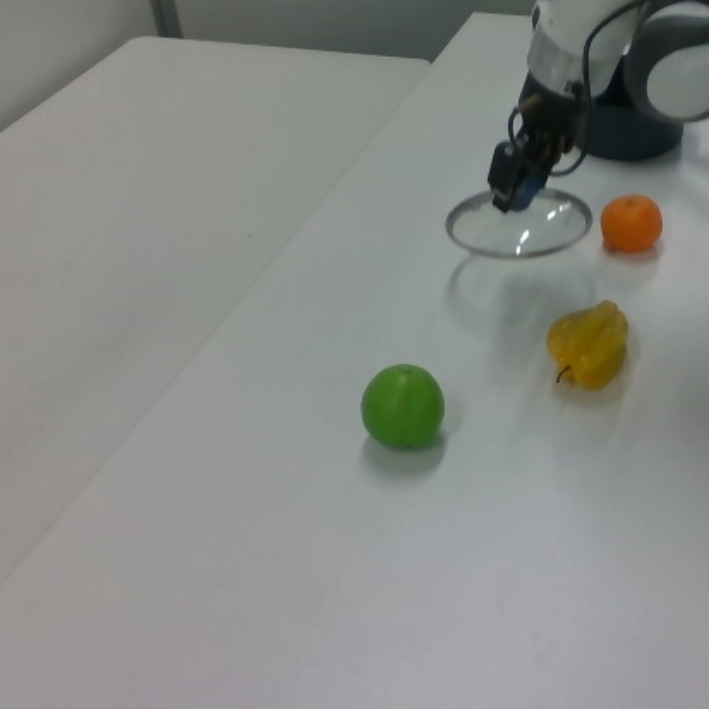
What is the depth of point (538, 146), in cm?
110.5
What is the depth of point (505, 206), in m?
1.160
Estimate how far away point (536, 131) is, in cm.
107.8
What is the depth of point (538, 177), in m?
1.200
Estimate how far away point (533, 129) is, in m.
1.078
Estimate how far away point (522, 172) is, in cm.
111.9
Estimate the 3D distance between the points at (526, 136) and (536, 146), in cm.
1.9
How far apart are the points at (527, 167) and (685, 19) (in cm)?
26.9
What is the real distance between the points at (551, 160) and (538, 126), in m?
0.108
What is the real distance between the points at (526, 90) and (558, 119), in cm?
4.5
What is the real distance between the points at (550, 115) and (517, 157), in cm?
5.3
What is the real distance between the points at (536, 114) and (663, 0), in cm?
18.5
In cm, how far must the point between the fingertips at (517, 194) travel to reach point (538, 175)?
3.4
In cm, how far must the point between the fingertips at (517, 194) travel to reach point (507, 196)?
4.6
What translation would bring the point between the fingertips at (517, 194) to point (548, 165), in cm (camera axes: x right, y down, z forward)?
3.4, -3.2, -1.0
